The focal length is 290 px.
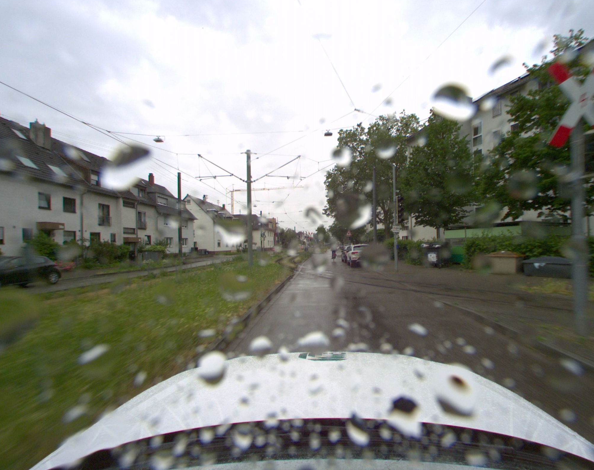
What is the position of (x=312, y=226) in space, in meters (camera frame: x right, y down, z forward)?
(3.76, -1.93, 64.76)

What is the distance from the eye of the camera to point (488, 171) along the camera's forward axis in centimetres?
1308

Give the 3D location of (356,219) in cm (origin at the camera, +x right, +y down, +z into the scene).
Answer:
(1031, -262, 4824)

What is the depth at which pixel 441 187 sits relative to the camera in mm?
19510

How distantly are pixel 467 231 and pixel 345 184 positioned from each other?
1099 inches

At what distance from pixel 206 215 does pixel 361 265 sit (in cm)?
4228

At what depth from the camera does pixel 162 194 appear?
4081cm

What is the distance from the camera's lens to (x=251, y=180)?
1770 cm

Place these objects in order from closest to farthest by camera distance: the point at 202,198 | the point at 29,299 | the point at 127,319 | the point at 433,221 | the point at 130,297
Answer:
1. the point at 127,319
2. the point at 130,297
3. the point at 29,299
4. the point at 433,221
5. the point at 202,198

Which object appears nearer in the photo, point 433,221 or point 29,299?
point 29,299

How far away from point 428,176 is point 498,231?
6.39 metres

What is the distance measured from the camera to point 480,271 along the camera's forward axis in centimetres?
1249

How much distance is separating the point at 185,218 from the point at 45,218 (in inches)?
889

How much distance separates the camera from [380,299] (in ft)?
25.2

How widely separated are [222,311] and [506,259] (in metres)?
11.6

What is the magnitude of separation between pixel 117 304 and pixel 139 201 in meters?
32.3

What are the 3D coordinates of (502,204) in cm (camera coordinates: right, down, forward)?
(973, -140, 1296)

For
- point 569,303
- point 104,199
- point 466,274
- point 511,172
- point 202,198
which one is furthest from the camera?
point 202,198

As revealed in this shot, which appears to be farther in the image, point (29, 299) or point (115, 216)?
point (115, 216)

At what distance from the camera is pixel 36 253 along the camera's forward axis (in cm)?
2139

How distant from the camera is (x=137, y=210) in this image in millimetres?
34706

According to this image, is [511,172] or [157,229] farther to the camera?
[157,229]

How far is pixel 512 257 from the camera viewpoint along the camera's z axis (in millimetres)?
11024
